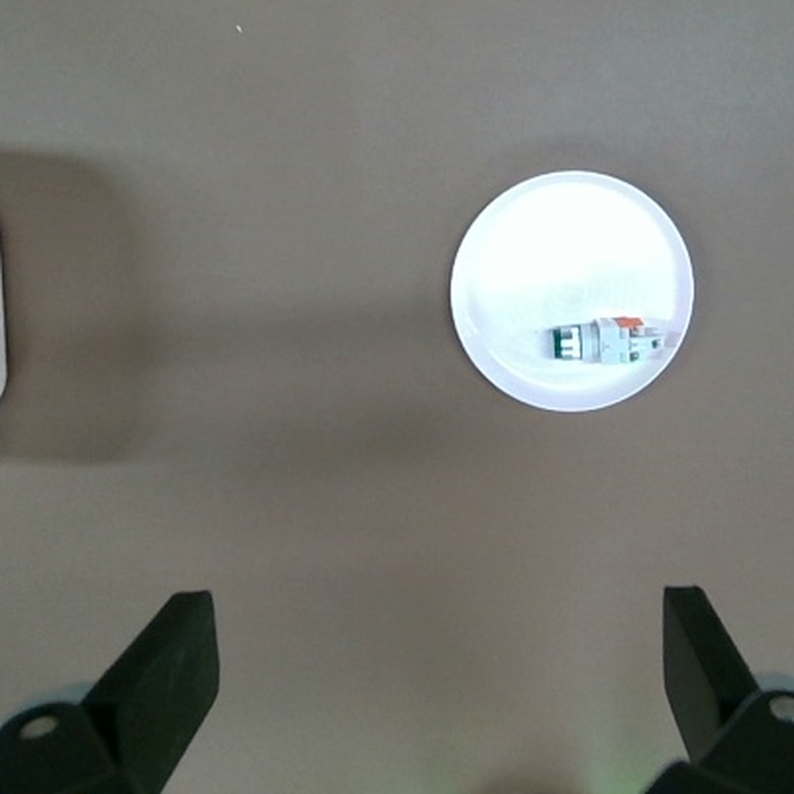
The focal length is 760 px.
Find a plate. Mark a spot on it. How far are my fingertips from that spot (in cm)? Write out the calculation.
Where the fingertips would meet: at (440, 602), depth ≈ 16.4 cm
Plate: at (571, 249), depth ≈ 58.4 cm
Ahead = object depth - fingertip depth = 58.4 - 16.4 = 42.0 cm
Right of the fingertips ≈ 7.3 cm
Down from the fingertips ≈ -11.8 cm
Total distance = √(ahead² + right² + down²) = √(42.0² + 7.3² + (-11.8)²) = 44.2 cm
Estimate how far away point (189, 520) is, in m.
0.641
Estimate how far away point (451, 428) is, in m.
0.619
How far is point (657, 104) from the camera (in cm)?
56.8
